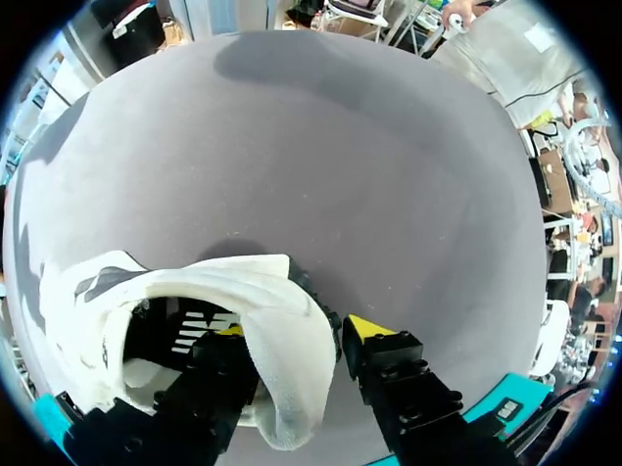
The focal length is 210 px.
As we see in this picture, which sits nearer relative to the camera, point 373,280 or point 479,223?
point 373,280

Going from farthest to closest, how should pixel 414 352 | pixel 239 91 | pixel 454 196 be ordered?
pixel 454 196
pixel 239 91
pixel 414 352

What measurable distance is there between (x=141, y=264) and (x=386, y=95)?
0.318m

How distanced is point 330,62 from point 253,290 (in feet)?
0.886

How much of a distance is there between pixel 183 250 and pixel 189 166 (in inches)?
2.85

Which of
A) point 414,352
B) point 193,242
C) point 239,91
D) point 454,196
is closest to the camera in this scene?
point 414,352

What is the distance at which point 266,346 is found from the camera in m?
0.061

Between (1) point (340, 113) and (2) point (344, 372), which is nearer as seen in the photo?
(2) point (344, 372)

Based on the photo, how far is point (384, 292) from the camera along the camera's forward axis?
170mm

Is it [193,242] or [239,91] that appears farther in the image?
[239,91]

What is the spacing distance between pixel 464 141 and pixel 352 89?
18.4 cm

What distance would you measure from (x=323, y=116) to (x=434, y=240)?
166mm

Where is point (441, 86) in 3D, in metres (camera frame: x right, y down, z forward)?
(0.224, -0.253, 0.235)

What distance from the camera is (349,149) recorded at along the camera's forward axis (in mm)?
180

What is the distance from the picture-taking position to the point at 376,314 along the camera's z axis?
6.54 inches

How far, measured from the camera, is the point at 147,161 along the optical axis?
14.5cm

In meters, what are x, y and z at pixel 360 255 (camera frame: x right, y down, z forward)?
(0.042, 0.018, 0.170)

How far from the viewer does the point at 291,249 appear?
0.526ft

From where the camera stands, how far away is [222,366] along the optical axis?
6.0cm

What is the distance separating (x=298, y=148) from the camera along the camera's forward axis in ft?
0.562

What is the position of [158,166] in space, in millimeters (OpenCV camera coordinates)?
(-141, -63, 147)

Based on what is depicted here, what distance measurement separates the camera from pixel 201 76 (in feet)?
0.536
